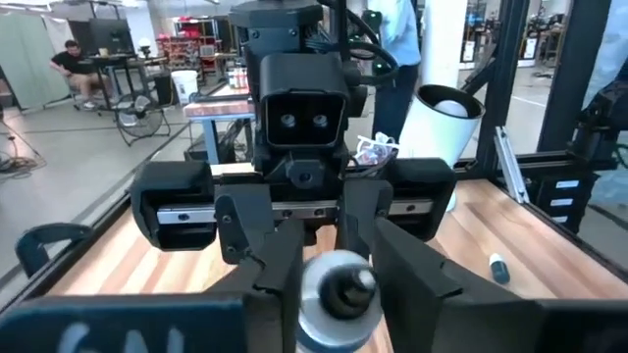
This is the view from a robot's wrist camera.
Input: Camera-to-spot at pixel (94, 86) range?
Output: 489.7 cm
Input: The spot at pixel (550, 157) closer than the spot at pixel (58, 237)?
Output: No
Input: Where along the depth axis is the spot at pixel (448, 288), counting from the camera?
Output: 6.2 cm
